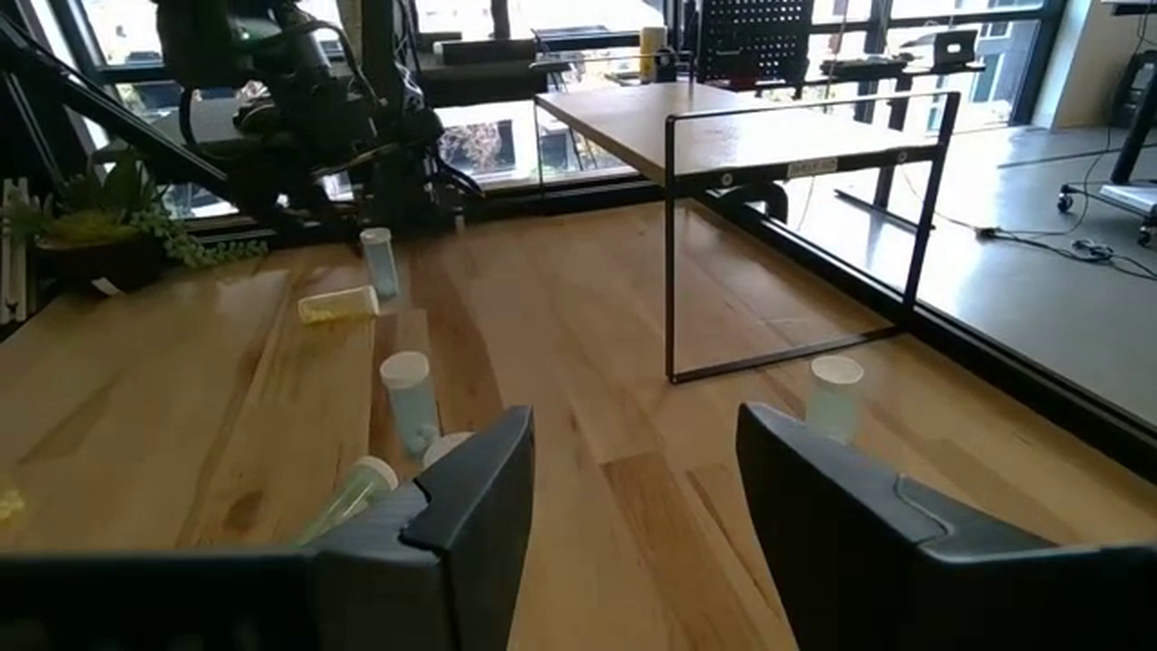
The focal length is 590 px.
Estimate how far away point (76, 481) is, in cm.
34.7
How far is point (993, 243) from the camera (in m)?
2.783
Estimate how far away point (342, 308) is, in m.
0.516
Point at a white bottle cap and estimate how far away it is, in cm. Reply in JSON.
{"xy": [404, 369], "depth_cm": 33.0}
